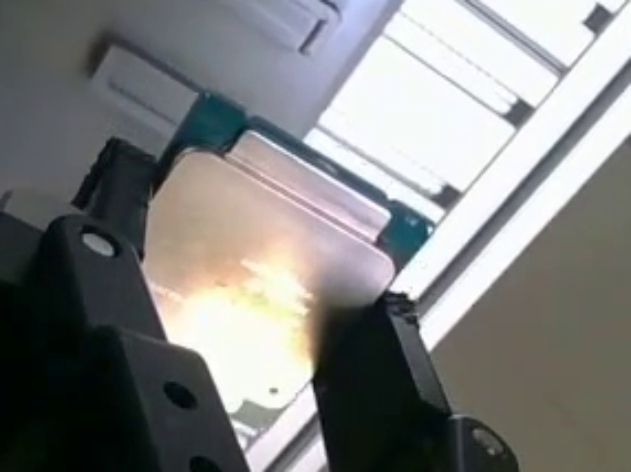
**which of the point at 455,60 and the cpu at pixel 259,276 does the camera see from farther away**
point at 455,60

**Camera distance of the point at 1,56? Measure in cm. No need to be exact. Leave out the unit.**
29

**Let me check the distance from the point at 442,455 to the cpu at pixel 259,276. Measure in cm. No need to be exact. Leave out the unit.**
4

**What distance is the point at 424,378 from the camera at? Measure in cm. No need to be exact. Leave out the unit.**
13

**So how far away from us is the point at 605,446 in this picture? Measure in cm. No need to be exact. Leave out the unit.**
151

**Distance of the point at 508,287 from camera < 90 centimetres?**
No

**closest to cam between the point at 155,274 and the point at 442,455?**
point at 442,455

